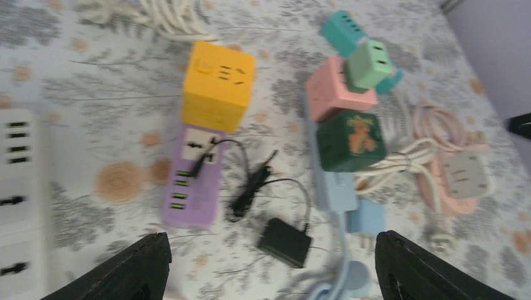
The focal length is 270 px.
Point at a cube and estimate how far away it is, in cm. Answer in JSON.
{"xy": [220, 72], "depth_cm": 24.4}
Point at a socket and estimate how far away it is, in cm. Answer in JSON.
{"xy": [344, 32], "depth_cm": 44.1}
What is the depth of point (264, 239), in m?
0.280
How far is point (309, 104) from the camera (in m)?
0.354
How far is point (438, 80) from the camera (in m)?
0.563
